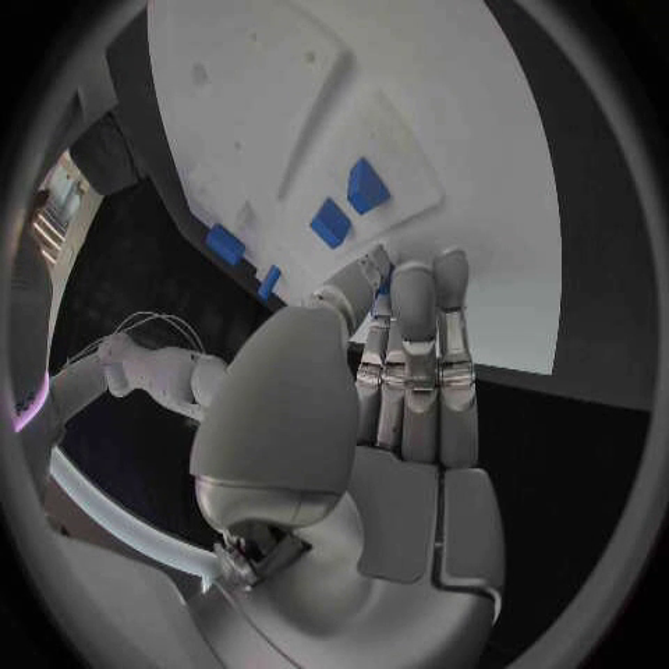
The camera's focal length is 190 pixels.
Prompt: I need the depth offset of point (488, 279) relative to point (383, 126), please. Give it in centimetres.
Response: Just about 3.3 centimetres.

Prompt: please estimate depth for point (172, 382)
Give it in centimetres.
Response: I'd estimate 27.8 centimetres.

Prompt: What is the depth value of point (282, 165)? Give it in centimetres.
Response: Approximately 9.7 centimetres.

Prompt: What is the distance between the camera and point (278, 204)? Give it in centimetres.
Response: Somewhere near 13.8 centimetres.

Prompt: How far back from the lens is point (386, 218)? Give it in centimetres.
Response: 9.5 centimetres or so.

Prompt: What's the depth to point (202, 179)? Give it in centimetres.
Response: I'd say 14.5 centimetres.

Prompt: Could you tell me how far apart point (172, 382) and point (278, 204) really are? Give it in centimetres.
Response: 34.2 centimetres

